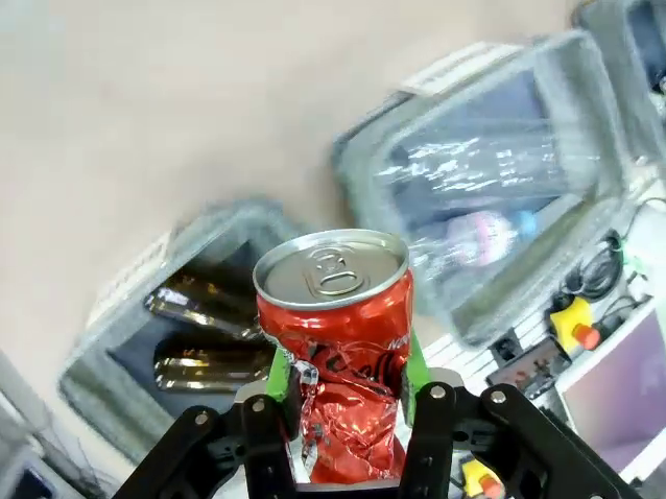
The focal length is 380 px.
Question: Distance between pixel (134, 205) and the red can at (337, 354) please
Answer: 29.8 centimeters.

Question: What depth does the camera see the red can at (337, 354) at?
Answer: 12.0 centimeters.

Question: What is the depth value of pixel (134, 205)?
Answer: 33.2 centimeters.

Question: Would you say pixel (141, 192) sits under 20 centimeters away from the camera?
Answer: No.

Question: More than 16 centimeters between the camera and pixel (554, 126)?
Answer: Yes.

